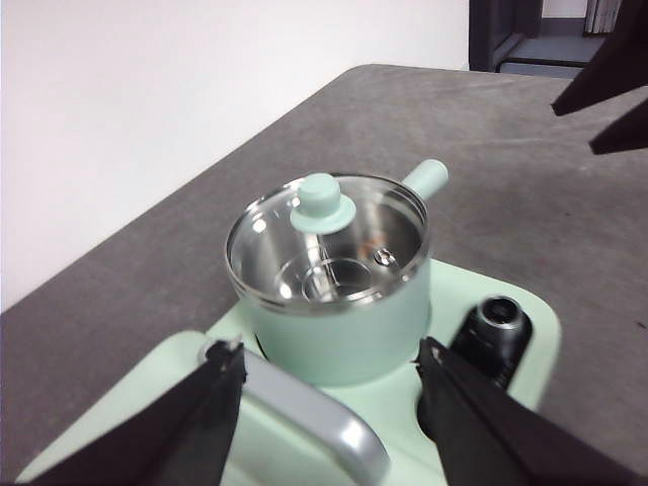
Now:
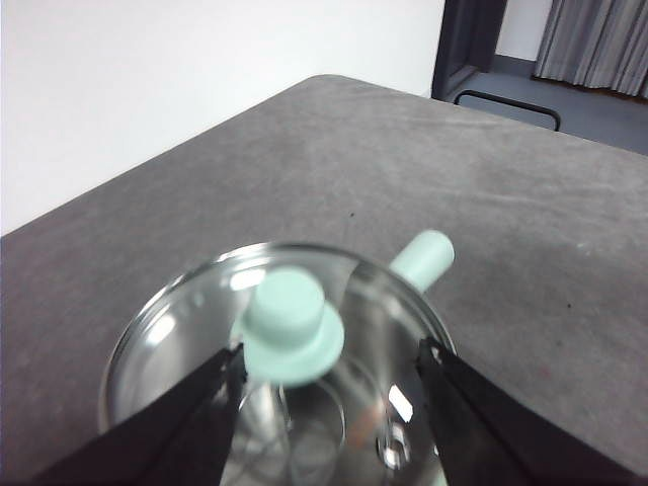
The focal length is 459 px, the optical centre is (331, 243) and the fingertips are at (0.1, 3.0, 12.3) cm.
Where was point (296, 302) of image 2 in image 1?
[322, 188]
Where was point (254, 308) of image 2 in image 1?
[300, 194]
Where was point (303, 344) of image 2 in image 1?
[330, 213]
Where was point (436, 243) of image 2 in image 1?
[435, 167]
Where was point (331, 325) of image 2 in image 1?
[346, 204]
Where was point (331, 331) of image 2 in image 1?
[346, 206]
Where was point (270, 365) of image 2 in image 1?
[313, 225]
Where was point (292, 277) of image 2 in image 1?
[319, 176]
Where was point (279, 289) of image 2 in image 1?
[313, 183]
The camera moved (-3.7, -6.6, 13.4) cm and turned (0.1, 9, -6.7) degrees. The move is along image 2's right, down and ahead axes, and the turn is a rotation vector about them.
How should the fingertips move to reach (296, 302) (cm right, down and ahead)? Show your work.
Match in image 1: (322, 188)
Lens distortion: small
With the camera's turn undone = (322, 188) rotated by (-0.1, -9, 6.7) degrees = (256, 183)
Parallax in y = 183 - 302 = -119 px
Pixels from centre = 183 - 243 = -60 px
Depth = (focal length * move down - pixels from centre * move ahead) / parallax = (459 * (-6.6) - (-60) * 13.4) / (-119) = (-3029.4 - (-804)) / (-119) = -2225.4 / (-119) = 18.7 cm
Right of the camera = (x - centre x) * depth / focal length = (296 - 331) * 18.7 / 459 = -1.4 cm
Down from the camera = (y - centre y) * depth / focal length = (302 - 243) * 18.7 / 459 = 2.4 cm
From the fingertips = (right, down, depth) - fingertips = (-1.4, 2.4, 18.7) - (0.1, 3.0, 12.3) = (-1.5, -0.6, 6.4) cm
Between the fingers? no
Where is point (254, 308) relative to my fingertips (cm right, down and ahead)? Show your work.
Match in image 1: (300, 194)
Lens distortion: small
With the camera's turn undone = (300, 194) rotated by (-0.1, -9, 6.7) degrees = (232, 186)
Parallax in y = 186 - 308 = -122 px
Pixels from centre = 186 - 243 = -57 px
Depth = (focal length * move down - pixels from centre * move ahead) / parallax = (459 * (-6.6) - (-57) * 13.4) / (-122) = (-3029.4 - (-763.8)) / (-122) = -2265.6 / (-122) = 18.6 cm
Right of the camera = (x - centre x) * depth / focal length = (254 - 331) * 18.6 / 459 = -3.1 cm
Down from the camera = (y - centre y) * depth / focal length = (308 - 243) * 18.6 / 459 = 2.6 cm
From the fingertips = (right, down, depth) - fingertips = (-3.1, 2.6, 18.6) - (0.1, 3.0, 12.3) = (-3.2, -0.4, 6.3) cm
Between the fingers? no
